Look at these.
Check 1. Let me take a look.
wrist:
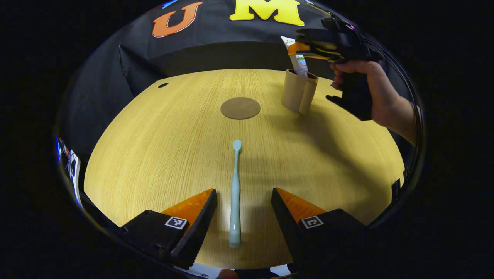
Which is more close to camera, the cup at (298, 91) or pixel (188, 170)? Closer: pixel (188, 170)
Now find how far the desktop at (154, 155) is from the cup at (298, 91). Straight line: 35.0 cm.
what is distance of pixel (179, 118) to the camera 27.1 cm from the camera.
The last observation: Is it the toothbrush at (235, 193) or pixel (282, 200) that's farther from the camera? The toothbrush at (235, 193) is deeper.
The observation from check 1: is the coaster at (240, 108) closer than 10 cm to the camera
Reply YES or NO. NO
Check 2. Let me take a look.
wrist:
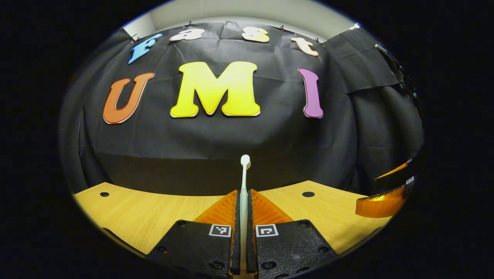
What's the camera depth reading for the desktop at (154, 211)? Around 25.4 cm.
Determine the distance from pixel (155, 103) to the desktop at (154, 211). About 44.8 cm.
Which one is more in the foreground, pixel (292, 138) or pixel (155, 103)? That's pixel (155, 103).
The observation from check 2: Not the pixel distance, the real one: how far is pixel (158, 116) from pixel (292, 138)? I'd say 56.9 cm.
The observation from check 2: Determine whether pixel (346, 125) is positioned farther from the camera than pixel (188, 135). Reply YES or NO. YES
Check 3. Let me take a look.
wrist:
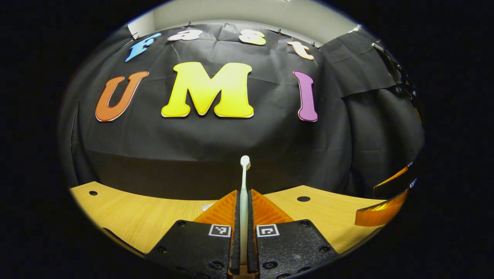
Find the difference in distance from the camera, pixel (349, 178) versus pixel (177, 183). by 30.2 cm
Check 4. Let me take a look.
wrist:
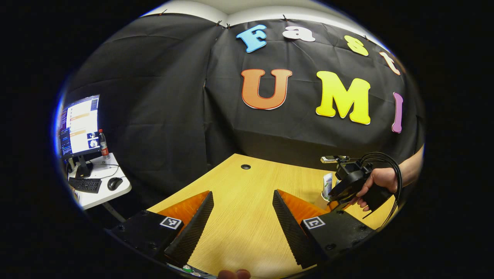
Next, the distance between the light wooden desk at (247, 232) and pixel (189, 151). roughly 66.7 cm
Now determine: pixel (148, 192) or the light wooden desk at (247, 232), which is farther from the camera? My answer is pixel (148, 192).
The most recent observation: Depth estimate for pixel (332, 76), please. 45.3 cm, roughly.
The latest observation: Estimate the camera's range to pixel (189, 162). That's 78.6 cm.
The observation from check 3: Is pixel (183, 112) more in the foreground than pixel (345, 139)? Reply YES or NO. YES
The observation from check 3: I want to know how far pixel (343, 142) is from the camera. It's about 66.7 cm away.
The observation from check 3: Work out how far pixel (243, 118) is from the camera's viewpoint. It's roughly 46.5 cm from the lens.
